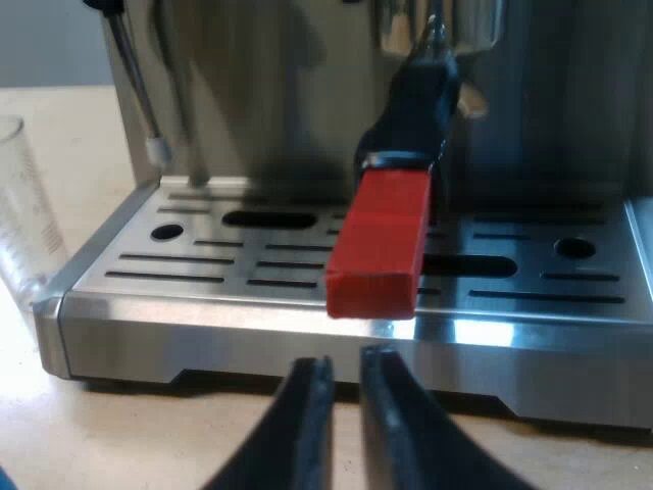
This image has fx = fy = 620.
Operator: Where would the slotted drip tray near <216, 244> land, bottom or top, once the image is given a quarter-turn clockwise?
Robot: top
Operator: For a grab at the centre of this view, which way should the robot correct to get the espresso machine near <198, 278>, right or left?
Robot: left
